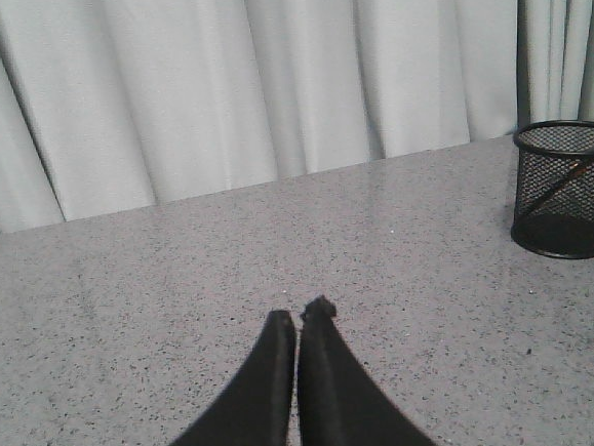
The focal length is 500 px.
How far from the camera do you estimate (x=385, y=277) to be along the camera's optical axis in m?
0.43

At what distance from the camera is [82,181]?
0.58m

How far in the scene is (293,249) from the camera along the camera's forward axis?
491 millimetres

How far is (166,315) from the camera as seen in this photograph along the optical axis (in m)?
0.42

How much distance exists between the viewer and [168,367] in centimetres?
36.2

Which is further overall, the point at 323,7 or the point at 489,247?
the point at 323,7

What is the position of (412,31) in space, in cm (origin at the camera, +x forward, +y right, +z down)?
(61.7, 14.3, -23.6)

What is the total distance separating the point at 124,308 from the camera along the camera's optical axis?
433mm

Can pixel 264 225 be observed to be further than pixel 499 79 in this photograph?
No

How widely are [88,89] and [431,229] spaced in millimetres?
388

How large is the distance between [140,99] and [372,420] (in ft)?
1.87

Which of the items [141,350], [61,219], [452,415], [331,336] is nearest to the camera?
[331,336]

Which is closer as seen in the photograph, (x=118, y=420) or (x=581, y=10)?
(x=118, y=420)

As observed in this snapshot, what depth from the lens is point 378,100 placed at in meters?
0.66

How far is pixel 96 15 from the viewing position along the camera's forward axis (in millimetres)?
527

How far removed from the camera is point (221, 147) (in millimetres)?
607

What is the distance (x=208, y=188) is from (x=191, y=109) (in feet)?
0.33

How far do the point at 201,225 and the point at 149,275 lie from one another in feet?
0.33

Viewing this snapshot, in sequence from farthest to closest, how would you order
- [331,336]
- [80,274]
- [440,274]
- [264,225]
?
[264,225], [80,274], [440,274], [331,336]

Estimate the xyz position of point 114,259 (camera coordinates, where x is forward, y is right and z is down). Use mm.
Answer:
(508, -182, 37)

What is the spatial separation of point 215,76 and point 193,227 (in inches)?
6.65

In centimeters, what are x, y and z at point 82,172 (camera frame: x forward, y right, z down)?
(57.8, -24.4, -5.7)
